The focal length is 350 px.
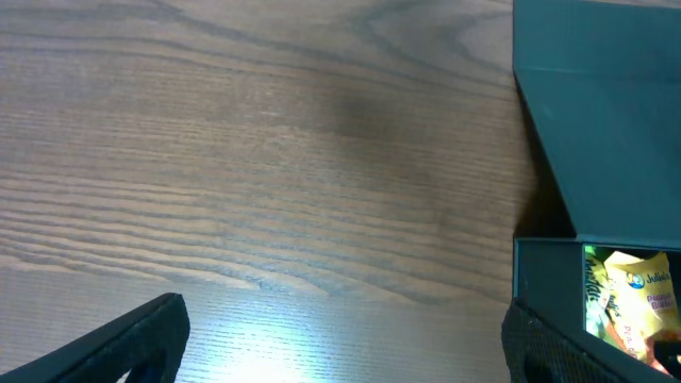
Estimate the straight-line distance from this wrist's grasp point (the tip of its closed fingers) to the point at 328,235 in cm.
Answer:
20.8

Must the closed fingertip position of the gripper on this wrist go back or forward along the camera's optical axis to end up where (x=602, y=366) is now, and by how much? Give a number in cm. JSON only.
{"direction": "back", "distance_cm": 3.5}

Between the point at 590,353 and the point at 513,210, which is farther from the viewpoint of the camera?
the point at 513,210

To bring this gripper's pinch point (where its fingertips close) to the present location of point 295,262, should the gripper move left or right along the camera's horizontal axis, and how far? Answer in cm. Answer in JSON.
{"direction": "left", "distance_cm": 4.1}

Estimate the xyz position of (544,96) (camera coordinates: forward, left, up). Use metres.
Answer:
(0.308, -0.180, 0.086)

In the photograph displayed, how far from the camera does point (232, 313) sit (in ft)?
0.955

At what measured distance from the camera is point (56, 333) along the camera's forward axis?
0.284 m

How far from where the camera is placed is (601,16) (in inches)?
13.30

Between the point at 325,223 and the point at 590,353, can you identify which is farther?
the point at 325,223

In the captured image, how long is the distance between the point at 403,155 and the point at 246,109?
0.490 feet

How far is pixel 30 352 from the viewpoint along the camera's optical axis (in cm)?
28.1

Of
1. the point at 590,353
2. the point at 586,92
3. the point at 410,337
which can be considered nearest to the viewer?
the point at 590,353

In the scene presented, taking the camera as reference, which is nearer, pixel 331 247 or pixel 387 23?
pixel 331 247

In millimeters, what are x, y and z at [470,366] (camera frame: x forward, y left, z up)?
(293, -109, -149)

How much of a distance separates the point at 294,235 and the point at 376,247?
0.072 m

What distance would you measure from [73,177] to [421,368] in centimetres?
34.4

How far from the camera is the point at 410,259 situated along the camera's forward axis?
0.992 feet

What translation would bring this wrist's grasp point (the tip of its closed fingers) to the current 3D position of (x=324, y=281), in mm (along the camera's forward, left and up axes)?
(202, 16, -43)

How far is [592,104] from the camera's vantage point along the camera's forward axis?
1.002 feet

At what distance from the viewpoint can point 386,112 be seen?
319 mm

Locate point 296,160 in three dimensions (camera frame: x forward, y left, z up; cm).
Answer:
(31.0, 4.2, 2.8)

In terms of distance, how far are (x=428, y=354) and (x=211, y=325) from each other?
0.609 ft

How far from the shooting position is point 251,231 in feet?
0.985

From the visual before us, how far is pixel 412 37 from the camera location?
12.96 inches

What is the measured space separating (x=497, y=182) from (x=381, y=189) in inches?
4.20

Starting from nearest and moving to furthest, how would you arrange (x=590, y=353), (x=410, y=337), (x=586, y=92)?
1. (x=590, y=353)
2. (x=410, y=337)
3. (x=586, y=92)
